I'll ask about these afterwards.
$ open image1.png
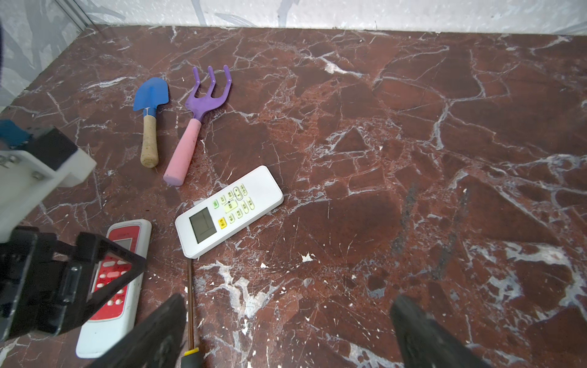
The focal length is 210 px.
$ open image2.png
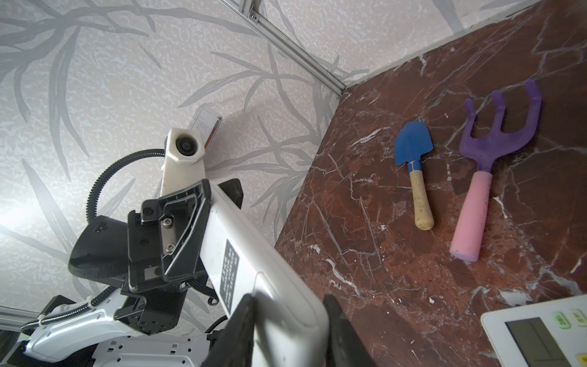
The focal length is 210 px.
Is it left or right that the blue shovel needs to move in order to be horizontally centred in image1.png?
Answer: right
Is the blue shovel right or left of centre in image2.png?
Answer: right
